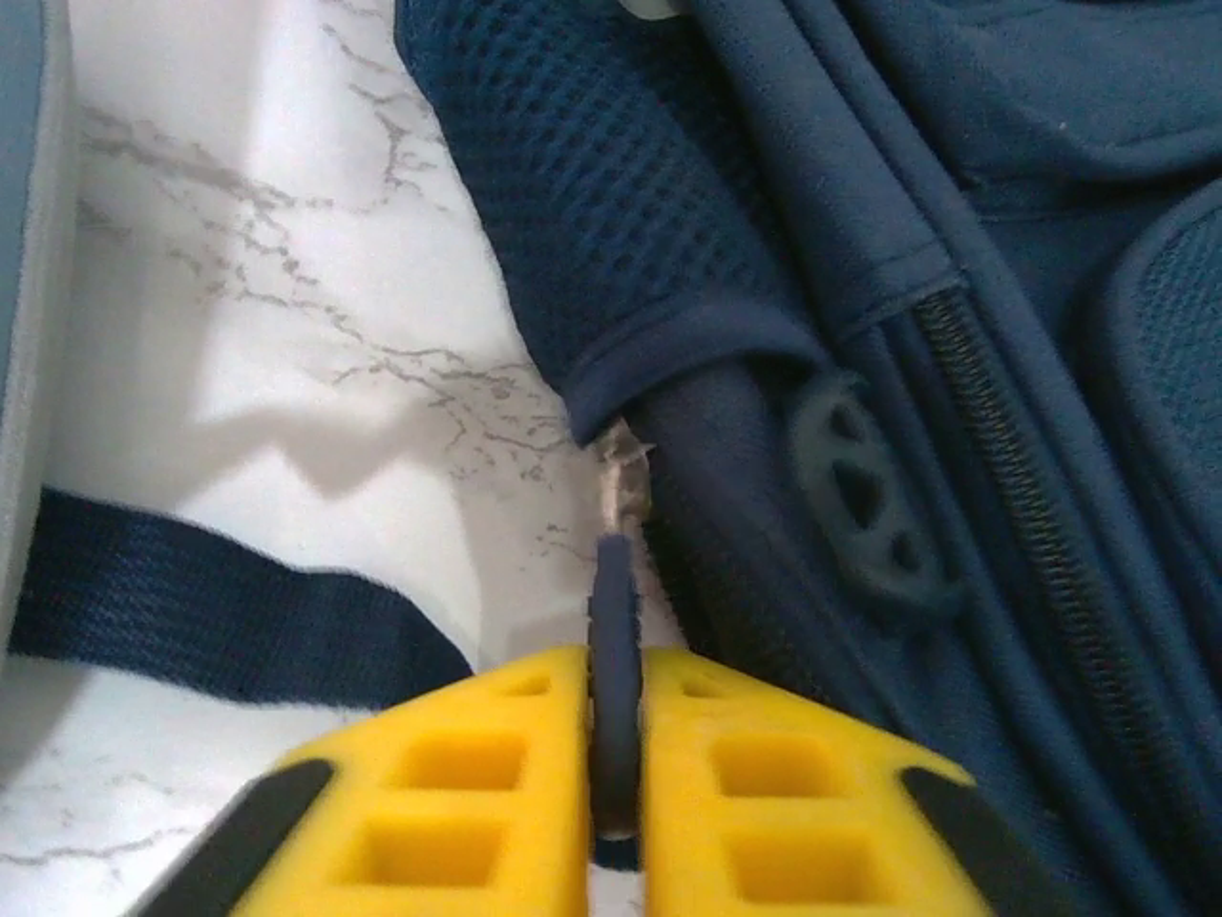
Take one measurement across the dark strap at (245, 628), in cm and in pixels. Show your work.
True size ≈ 2.3 cm
Endpoints: (230, 700), (262, 555)
Size in pixels = √((262 - 230)² + (700 - 555)²) = 148 px
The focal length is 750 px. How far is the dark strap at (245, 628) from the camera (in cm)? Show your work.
Distance = focal length · true size / size in pixels = 750 · 2.3 / 148 = 11.7 cm
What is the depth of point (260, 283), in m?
0.133
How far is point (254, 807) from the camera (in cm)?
5.8
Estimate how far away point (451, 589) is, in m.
0.134
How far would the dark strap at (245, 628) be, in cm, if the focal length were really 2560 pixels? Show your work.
Distance = focal length · true size / size in pixels = 2560 · 2.3 / 148 = 39.8 cm
